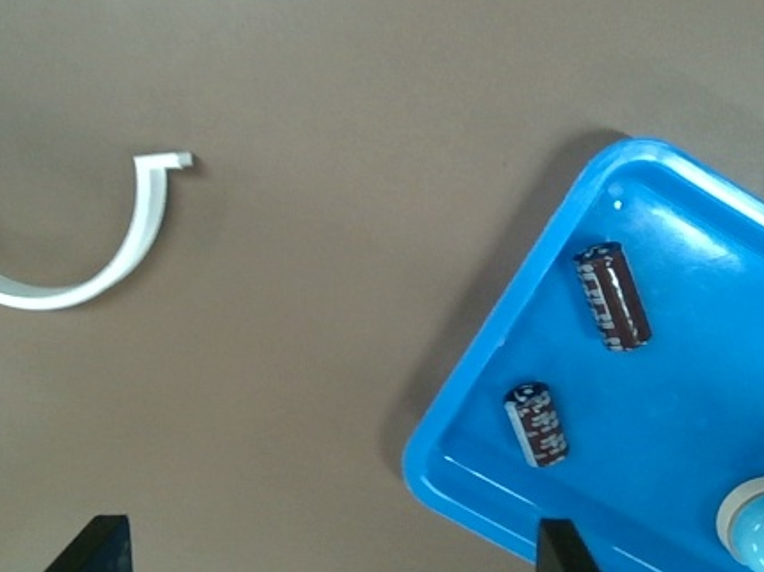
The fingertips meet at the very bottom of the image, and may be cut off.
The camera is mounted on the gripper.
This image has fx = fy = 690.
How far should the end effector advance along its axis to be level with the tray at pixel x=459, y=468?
~11.5in

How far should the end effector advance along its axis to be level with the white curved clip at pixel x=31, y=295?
~10.8in

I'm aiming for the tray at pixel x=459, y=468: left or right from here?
right

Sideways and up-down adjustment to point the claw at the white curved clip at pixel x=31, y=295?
8.2in left, then 1.5in up

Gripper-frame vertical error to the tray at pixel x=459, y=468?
3.1in down

